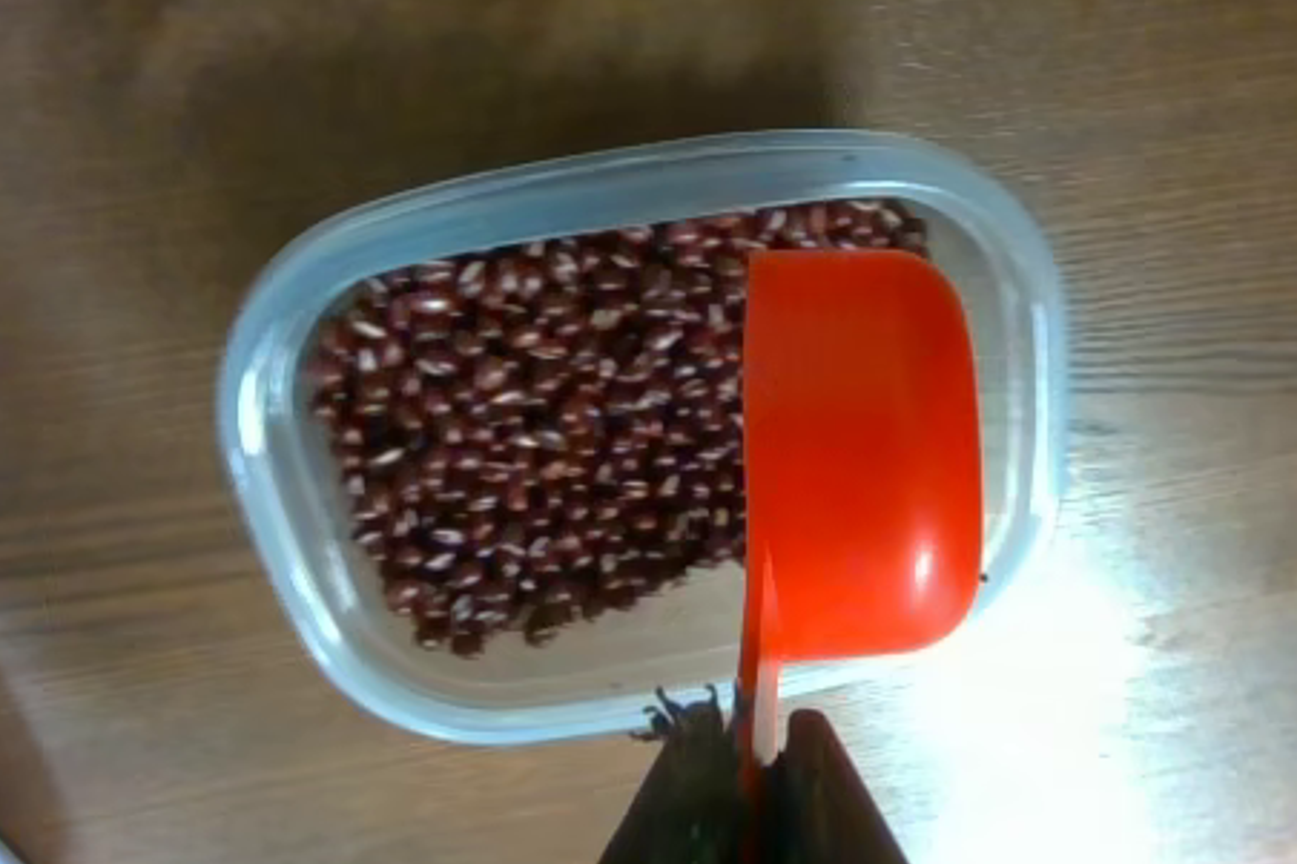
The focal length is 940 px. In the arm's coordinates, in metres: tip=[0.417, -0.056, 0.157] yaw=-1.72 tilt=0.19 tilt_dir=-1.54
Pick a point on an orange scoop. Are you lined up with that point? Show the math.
Orange scoop: at (865, 423)
Where the gripper would land: (669, 360)
Gap right in the image: about 0.017 m
Gap up in the image: about 0.023 m (as if seen from straight overhead; perspective puts the point's pixel below the landing spot)
Image right, in the arm's axes = (cos(yaw), sin(yaw)) = (cos(-1.72), sin(-1.72)) = (-0.149, -0.989)
Image up, in the arm's axes = (-sin(yaw), cos(yaw)) = (0.989, -0.149)
Move = gap right * image right + gap up * image up = 0.017 * (-0.149, -0.989) + 0.023 * (0.989, -0.149) = (0.020, -0.020) m
New position = tip + move = (0.417, -0.056) + (0.020, -0.020) = (0.437, -0.076) m
Length of the move = sqrt(0.020^2 + (-0.020)^2) = 0.028 m
Lined up (within 0.02 m)? 0.028 >= 0.02, so no
